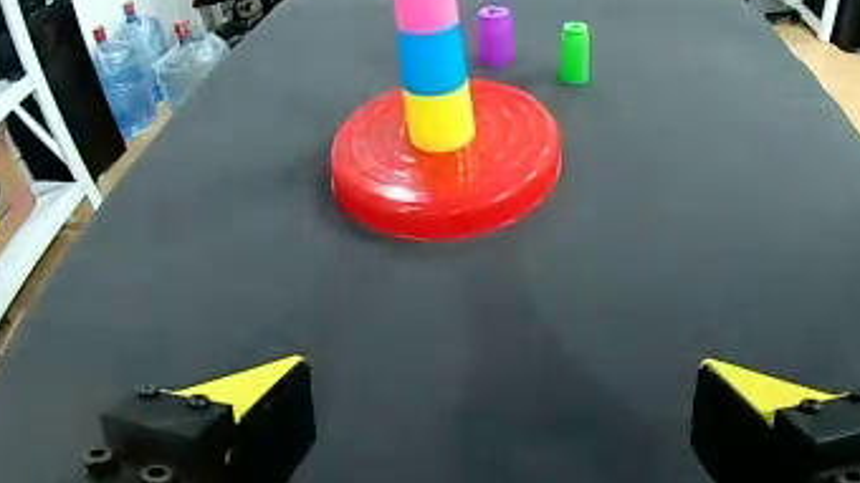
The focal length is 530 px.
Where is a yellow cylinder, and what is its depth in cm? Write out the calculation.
Location: (438, 117)
Edges: (408, 124), (471, 114)
Size in pixels = √((471 - 408)² + (124 - 114)²) = 64 px
Actual size ≈ 4.4 cm
Depth = focal length × actual size / size in pixels = 530 × 4.4 / 64 = 36.4 cm
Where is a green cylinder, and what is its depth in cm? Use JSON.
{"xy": [572, 36], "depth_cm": 46.8}
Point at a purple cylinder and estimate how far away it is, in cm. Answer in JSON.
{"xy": [494, 36], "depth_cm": 50.5}
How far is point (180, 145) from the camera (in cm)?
44.1
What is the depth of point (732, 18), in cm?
62.0
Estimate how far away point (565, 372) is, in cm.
25.5
